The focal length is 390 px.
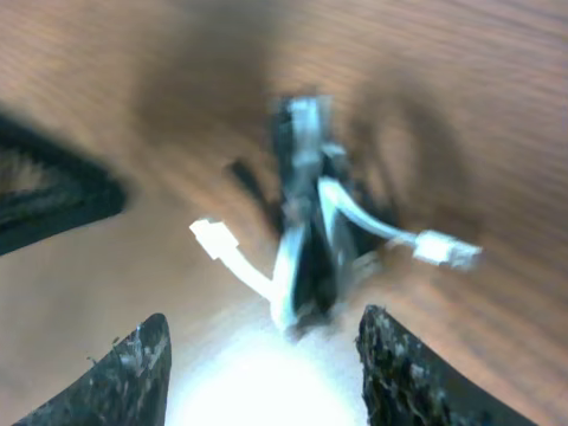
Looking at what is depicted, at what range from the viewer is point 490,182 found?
0.216 metres

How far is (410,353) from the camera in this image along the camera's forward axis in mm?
75

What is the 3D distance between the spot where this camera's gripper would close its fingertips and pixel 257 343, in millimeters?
144

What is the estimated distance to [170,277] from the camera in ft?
0.849

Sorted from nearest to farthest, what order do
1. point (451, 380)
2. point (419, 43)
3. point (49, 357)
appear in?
1. point (451, 380)
2. point (419, 43)
3. point (49, 357)

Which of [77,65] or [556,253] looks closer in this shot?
[556,253]

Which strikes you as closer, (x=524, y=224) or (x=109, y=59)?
(x=524, y=224)

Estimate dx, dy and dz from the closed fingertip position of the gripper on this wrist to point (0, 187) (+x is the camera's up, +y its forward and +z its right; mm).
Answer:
(44, 38, -97)

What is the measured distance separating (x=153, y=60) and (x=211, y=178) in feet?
0.406

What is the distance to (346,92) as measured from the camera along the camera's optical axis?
25.3cm

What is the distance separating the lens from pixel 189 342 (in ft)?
0.802

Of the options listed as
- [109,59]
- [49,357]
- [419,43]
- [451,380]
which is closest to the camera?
[451,380]

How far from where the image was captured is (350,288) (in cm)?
22.4

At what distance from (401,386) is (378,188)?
0.563 ft

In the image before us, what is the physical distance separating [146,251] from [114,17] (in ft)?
0.737

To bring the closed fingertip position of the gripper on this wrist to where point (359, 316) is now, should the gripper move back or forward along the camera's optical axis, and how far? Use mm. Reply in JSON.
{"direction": "forward", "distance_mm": 125}

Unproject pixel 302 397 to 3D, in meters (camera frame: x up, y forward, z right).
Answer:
(-0.104, 0.218, 0.010)

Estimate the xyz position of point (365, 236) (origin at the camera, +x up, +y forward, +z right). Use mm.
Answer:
(-13, 228, 47)

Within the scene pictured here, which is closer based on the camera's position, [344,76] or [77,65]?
[344,76]

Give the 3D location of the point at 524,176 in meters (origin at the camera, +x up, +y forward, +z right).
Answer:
(0.019, 0.212, 0.127)

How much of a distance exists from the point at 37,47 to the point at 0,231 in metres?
0.319

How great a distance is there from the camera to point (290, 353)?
0.738ft

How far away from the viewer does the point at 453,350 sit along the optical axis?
0.665ft

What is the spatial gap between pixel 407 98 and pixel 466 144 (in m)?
0.045

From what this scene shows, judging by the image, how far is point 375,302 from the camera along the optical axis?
21.9cm

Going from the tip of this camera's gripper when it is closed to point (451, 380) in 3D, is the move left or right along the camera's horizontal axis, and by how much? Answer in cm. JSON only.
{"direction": "right", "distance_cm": 3.5}

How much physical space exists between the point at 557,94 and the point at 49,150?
25.3 cm
